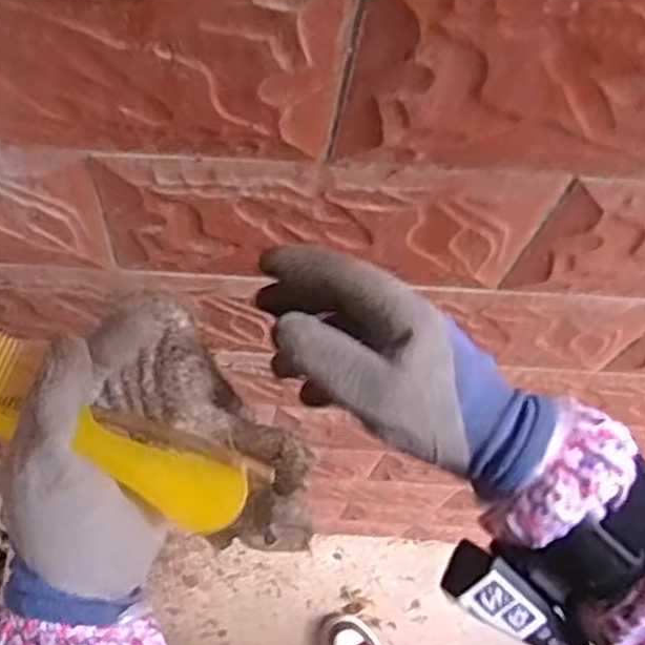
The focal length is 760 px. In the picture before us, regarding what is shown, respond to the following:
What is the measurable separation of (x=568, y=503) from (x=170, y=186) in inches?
10.87

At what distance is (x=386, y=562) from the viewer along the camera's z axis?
4.782ft

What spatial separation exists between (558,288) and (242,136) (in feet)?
0.910

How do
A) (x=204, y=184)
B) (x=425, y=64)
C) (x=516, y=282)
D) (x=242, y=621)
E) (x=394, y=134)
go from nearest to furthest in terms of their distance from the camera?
(x=425, y=64) → (x=394, y=134) → (x=204, y=184) → (x=516, y=282) → (x=242, y=621)

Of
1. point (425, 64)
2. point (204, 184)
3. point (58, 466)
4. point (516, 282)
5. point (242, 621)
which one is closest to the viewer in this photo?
point (58, 466)

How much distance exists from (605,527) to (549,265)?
0.224 meters

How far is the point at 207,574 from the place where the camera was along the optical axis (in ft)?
4.646

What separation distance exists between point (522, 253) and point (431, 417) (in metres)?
0.219

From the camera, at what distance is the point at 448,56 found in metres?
0.358

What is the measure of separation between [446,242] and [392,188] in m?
0.072

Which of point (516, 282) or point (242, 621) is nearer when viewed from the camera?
point (516, 282)

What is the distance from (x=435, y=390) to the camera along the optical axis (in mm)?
353

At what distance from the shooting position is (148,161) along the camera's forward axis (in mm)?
434

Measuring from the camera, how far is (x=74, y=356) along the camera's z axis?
0.345m

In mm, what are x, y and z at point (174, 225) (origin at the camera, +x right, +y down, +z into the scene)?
(-98, -64, 490)

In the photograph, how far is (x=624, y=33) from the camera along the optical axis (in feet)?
1.152

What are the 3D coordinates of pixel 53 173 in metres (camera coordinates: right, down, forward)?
(-0.165, -0.091, 0.445)

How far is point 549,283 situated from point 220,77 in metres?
0.302

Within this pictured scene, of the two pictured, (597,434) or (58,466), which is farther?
(597,434)

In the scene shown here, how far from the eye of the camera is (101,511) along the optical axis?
1.115 feet

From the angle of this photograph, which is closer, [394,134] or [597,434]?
[597,434]

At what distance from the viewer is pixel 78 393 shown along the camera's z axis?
1.135 ft

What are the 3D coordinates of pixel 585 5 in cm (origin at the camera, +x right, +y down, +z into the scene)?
(11.0, -13.5, 33.7)
